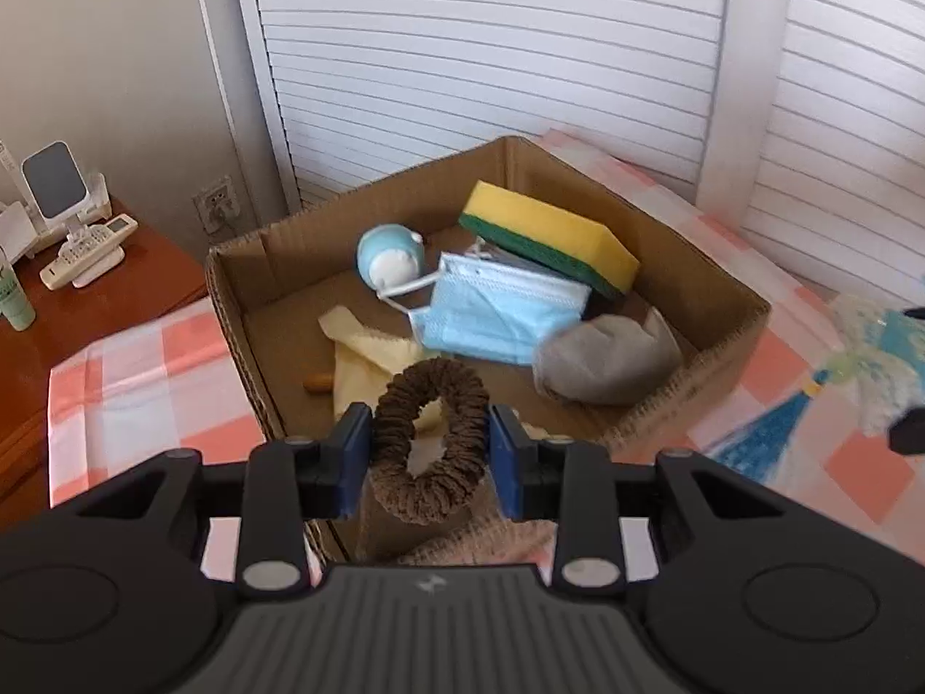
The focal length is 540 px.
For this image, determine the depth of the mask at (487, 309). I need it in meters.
0.309 meters.
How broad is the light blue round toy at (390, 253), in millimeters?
44 millimeters.
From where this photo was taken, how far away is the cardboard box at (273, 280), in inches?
14.7 inches.
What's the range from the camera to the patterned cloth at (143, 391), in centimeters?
34.5 centimeters.
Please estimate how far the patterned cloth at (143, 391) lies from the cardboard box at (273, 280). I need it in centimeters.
12.6 centimeters.
